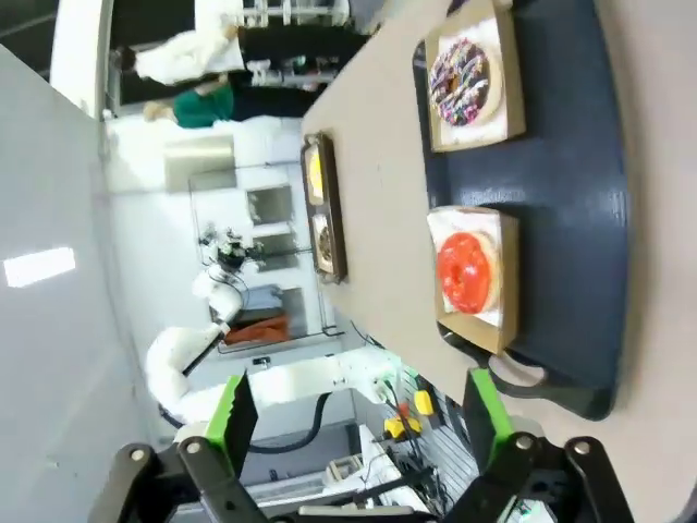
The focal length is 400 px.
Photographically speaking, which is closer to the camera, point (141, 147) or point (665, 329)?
point (665, 329)

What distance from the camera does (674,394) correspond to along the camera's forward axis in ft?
0.697

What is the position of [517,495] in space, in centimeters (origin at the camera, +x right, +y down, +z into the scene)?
(3.6, 5.0, 7.2)

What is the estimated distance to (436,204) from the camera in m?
0.479

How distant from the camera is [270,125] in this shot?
13.732ft

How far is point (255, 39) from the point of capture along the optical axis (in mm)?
2028

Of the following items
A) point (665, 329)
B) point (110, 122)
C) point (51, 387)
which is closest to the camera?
point (665, 329)

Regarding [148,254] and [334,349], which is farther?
[334,349]

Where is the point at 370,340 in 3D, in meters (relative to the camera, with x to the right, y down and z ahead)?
(0.050, 0.205, 1.145)

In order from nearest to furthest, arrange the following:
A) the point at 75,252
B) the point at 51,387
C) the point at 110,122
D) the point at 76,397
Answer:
the point at 51,387 → the point at 76,397 → the point at 75,252 → the point at 110,122

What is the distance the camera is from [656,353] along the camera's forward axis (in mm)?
230

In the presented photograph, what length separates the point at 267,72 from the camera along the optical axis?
2.814m

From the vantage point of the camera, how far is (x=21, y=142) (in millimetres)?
1897

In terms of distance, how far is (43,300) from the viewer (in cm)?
213.8

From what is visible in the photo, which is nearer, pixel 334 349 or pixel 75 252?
pixel 75 252

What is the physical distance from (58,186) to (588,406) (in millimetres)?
3531

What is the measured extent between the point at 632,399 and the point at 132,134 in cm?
467.8

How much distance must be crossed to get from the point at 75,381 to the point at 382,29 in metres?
3.104

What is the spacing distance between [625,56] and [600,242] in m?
0.148

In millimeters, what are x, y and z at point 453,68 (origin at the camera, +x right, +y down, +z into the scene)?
(101, -205, 357)

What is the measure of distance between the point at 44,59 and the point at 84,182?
1693 mm

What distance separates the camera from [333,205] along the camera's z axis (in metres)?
0.935

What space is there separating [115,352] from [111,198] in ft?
5.424
